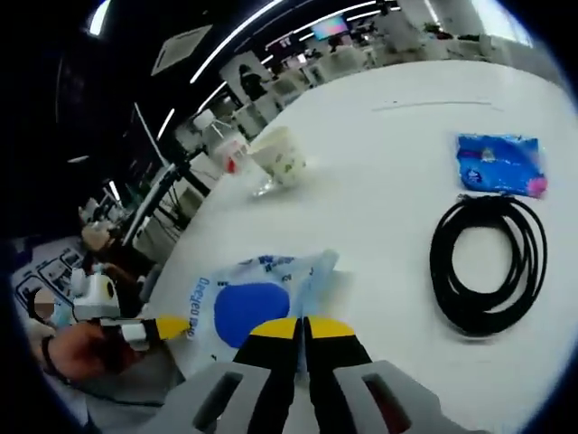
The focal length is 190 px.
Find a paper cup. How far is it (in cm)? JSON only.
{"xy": [275, 153], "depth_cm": 24.4}
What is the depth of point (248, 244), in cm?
26.8
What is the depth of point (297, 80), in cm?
223.2
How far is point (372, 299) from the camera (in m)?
0.137
